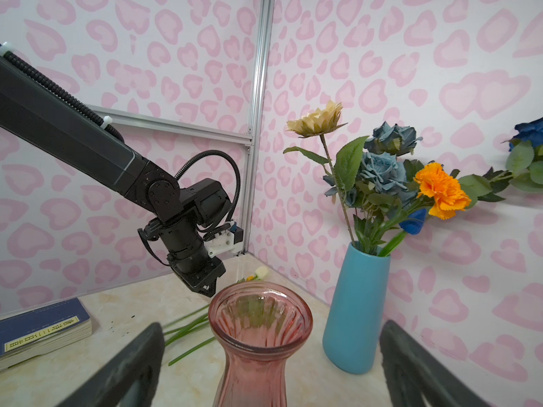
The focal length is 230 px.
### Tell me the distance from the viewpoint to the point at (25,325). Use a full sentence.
The camera sees the point at (25,325) at a depth of 409 millimeters.

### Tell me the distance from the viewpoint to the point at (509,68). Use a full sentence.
The camera sees the point at (509,68) at a depth of 386 millimeters.

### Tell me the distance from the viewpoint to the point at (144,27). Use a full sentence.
The camera sees the point at (144,27) at a depth of 567 millimeters.

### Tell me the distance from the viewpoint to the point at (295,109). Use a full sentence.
The camera sees the point at (295,109) at a depth of 713 millimeters.

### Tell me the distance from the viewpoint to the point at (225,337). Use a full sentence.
The camera sees the point at (225,337) at a depth of 182 millimeters.

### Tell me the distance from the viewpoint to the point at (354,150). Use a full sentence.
The camera sees the point at (354,150) at a depth of 370 millimeters.

